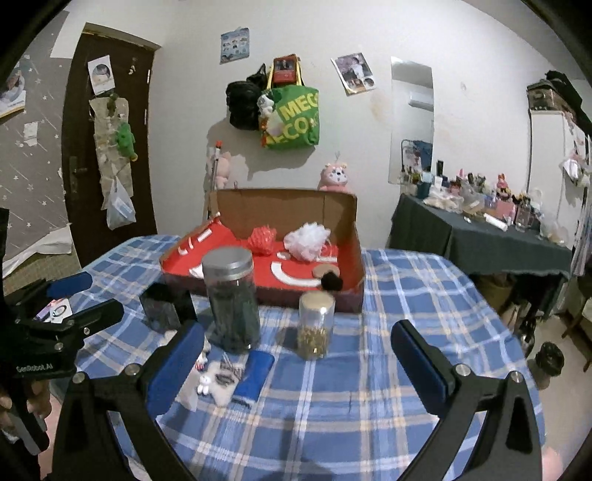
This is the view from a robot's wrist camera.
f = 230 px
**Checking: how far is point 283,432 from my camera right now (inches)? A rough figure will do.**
7 inches.

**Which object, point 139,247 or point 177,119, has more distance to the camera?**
Point 177,119.

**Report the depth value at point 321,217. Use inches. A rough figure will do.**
21 inches.

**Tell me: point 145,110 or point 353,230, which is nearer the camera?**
Point 353,230.

